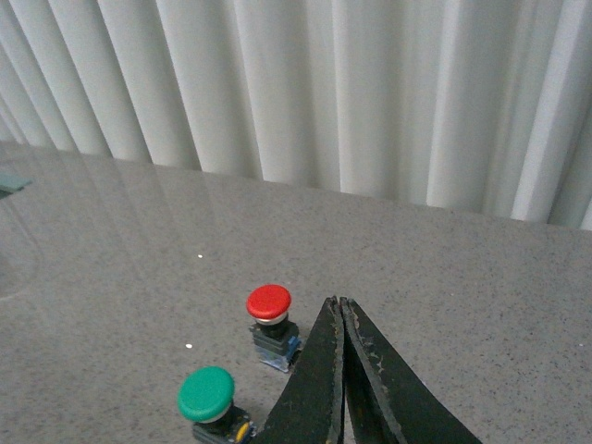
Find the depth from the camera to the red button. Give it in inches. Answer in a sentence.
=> Relative to the camera, the red button sits at a depth of 12.1 inches.
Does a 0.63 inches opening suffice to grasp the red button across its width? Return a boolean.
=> False
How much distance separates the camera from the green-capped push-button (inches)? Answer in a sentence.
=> In camera coordinates, the green-capped push-button has a depth of 9.5 inches.
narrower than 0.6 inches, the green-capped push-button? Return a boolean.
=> False
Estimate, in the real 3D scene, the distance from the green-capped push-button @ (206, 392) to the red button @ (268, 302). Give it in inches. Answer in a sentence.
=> distance from the green-capped push-button @ (206, 392) to the red button @ (268, 302) is roughly 3.5 inches
